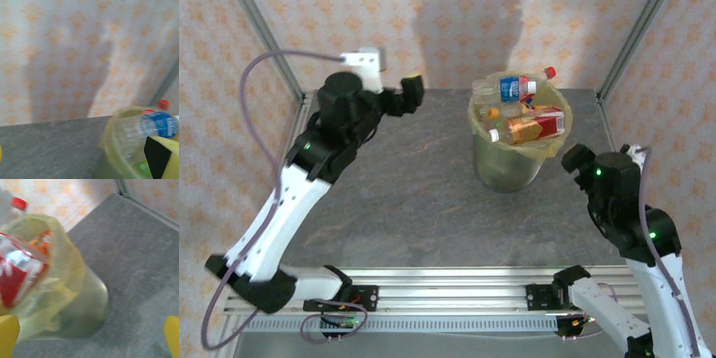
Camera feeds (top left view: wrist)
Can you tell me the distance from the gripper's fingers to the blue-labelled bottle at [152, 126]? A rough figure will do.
28 centimeters
